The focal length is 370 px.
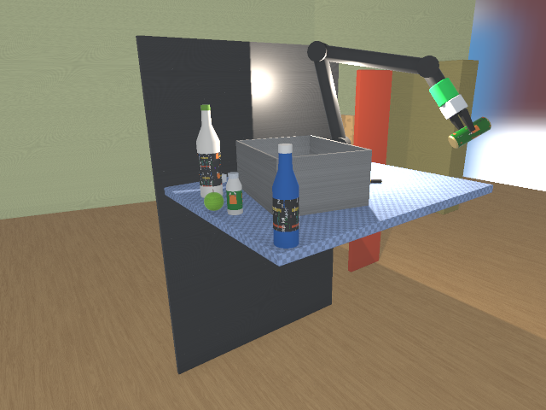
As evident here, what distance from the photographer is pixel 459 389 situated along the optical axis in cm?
159.3

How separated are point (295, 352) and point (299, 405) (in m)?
0.32

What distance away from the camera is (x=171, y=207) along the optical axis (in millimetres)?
1494

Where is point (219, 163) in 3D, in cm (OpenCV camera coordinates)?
(-17.7, -13.8, 122.2)

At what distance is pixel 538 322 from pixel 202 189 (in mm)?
2000

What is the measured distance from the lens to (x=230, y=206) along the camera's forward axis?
3.467 feet

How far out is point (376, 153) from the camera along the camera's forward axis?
246.2cm

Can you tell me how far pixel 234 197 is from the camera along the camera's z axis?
1047mm

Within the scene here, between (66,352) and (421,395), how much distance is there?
1715mm

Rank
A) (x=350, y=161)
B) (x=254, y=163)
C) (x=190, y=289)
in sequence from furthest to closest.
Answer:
1. (x=190, y=289)
2. (x=254, y=163)
3. (x=350, y=161)

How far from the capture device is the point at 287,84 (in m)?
1.67

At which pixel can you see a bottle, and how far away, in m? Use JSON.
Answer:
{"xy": [208, 155], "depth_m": 1.189}

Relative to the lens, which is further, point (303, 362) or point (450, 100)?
point (303, 362)

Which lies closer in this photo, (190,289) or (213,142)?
(213,142)

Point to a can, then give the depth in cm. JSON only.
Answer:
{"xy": [467, 135], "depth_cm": 127.2}

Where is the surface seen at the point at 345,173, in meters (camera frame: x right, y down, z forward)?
(0.208, -0.090, 1.059)

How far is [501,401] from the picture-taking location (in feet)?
5.01

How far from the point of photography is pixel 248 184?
1243 mm

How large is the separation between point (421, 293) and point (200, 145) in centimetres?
180.6
